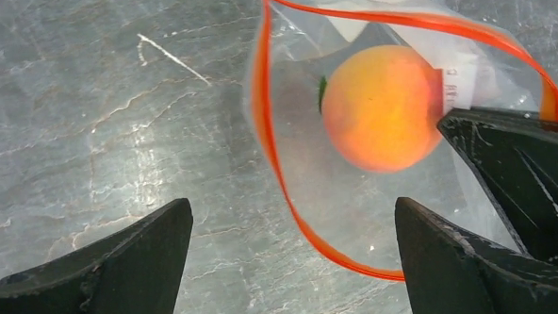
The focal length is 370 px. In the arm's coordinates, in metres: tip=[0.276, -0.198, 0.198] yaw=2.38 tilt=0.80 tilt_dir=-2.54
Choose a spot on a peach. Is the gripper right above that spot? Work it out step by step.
Peach: pixel (382, 97)
Spot straight below the gripper: (250, 159)
Error right in the picture ≈ 0.055 m
Error up in the picture ≈ 0.045 m
Picture right, in the arm's axes = (cos(yaw), sin(yaw)) = (cos(2.38), sin(2.38)) = (-0.724, 0.690)
Picture up, in the arm's axes = (-sin(yaw), cos(yaw)) = (-0.690, -0.724)
Move = error right × picture right + error up × picture up = 0.055 × (-0.724, 0.690) + 0.045 × (-0.690, -0.724) = (-0.071, 0.005) m
New position = tip + move = (0.276, -0.198) + (-0.071, 0.005) = (0.205, -0.193) m
Length of the move = √((-0.071)² + 0.005²) = 0.071 m
Lined up (within 0.02 m)? 0.071 ≥ 0.02, so no
